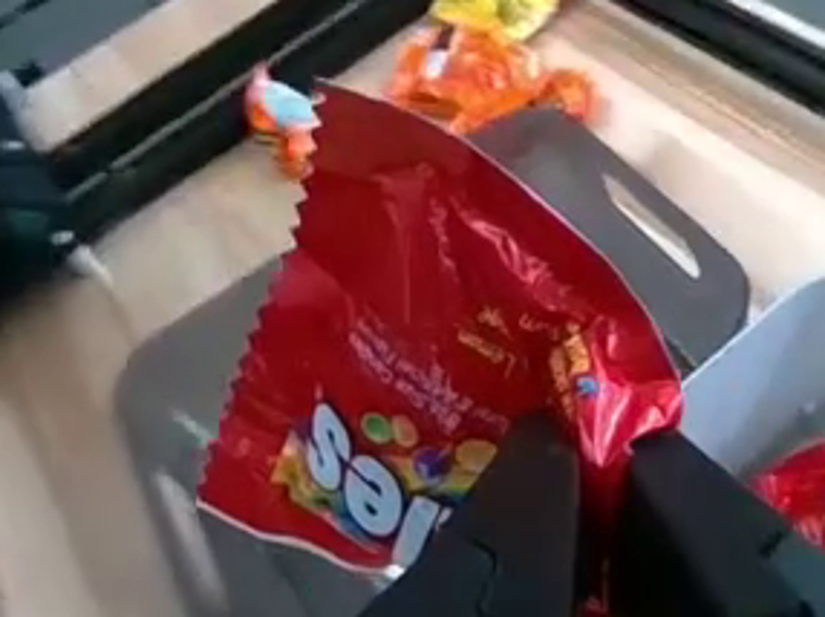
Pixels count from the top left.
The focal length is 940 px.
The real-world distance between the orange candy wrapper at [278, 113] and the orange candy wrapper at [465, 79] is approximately 10.4 centimetres.
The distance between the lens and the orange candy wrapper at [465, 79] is 48.7 centimetres.
